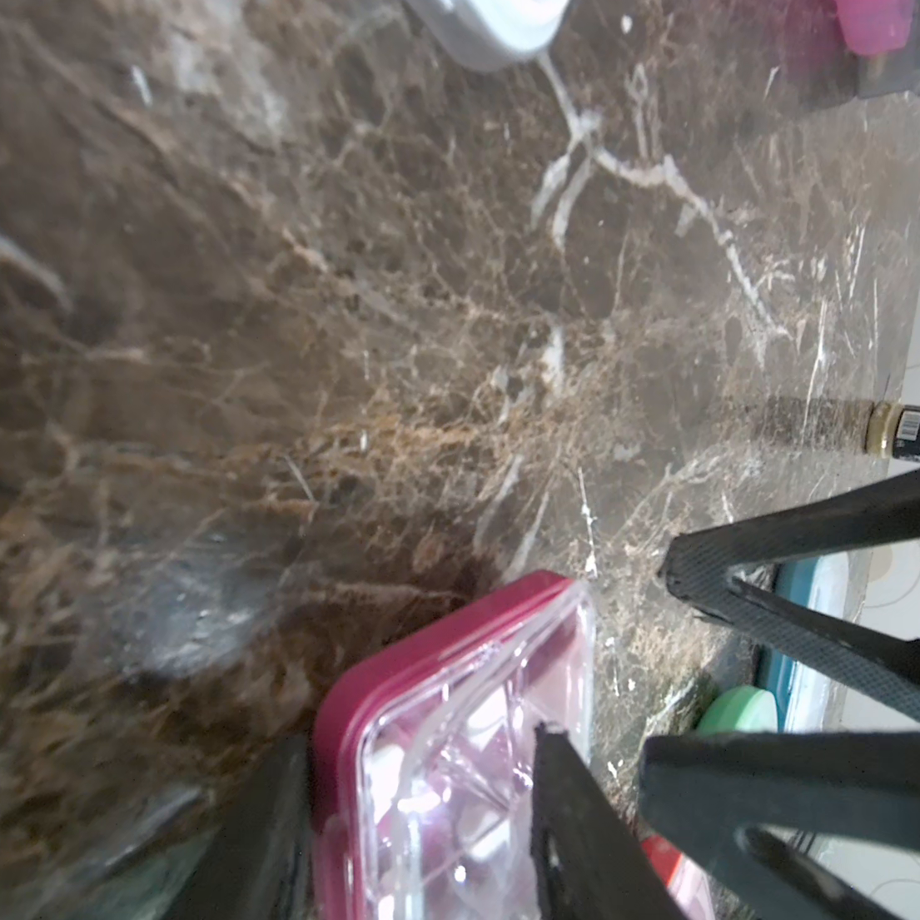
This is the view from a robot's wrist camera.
Operator: Vertically, in the tool's frame, how far is it from the tool tip's line to the pink box seen at x=428, y=718? Roughly is fine.
Robot: 7 mm up
